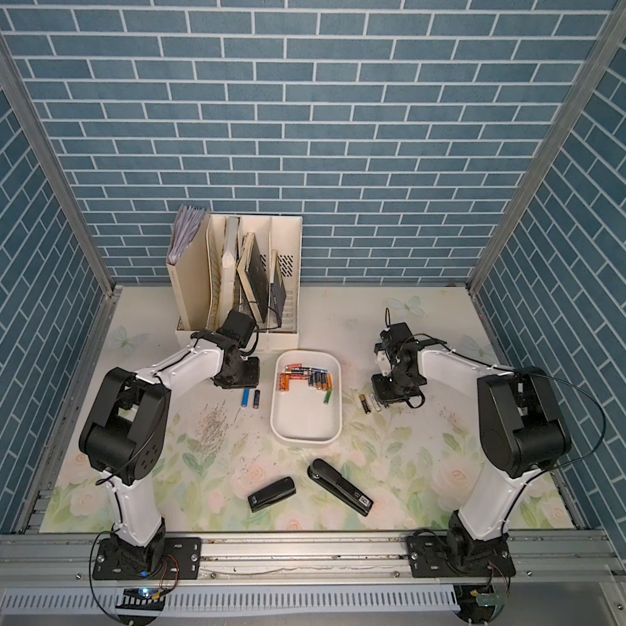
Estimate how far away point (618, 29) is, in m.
0.732
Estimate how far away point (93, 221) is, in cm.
108.9
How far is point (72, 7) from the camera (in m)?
0.724
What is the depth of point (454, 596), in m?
0.718
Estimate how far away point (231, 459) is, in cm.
88.0
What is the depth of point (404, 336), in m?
0.821
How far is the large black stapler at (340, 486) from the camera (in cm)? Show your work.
Opposite edges: (308, 464), (372, 509)
Actual size: about 15.8 cm
Size in the image = sqrt((372 - 308)^2 + (509 - 464)^2) = 78 px
Focal length: about 380 px
Depth = focal length * actual size / size in the image = 380 * 15.8 / 78 = 77.0 cm
